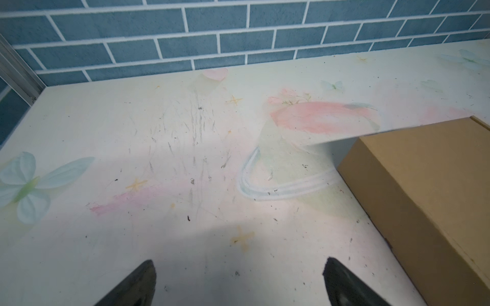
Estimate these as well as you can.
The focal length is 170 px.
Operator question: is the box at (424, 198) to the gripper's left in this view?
No.
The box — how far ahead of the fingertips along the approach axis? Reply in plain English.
5.2 cm or so.
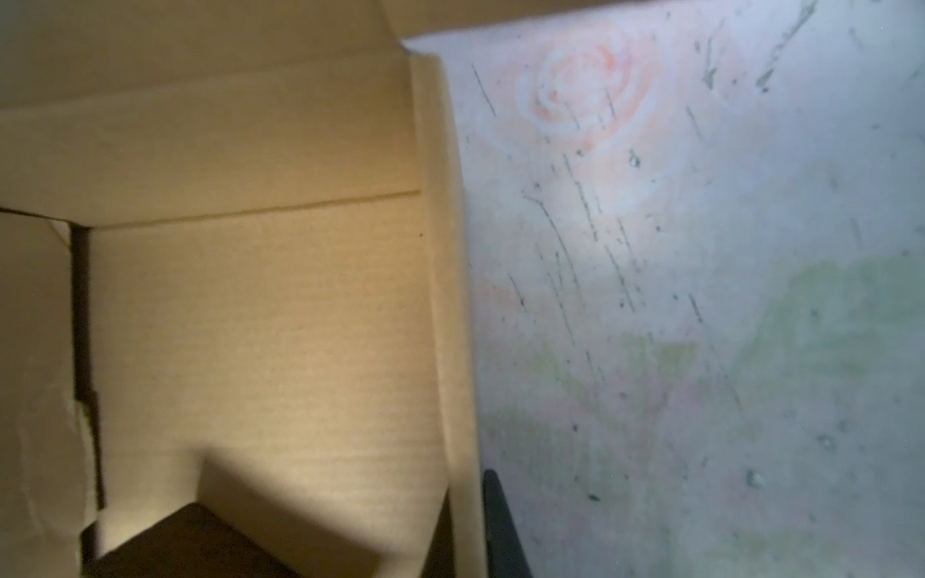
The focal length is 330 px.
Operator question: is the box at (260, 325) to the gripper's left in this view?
Yes.
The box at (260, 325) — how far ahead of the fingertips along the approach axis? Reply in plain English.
3.3 cm or so.
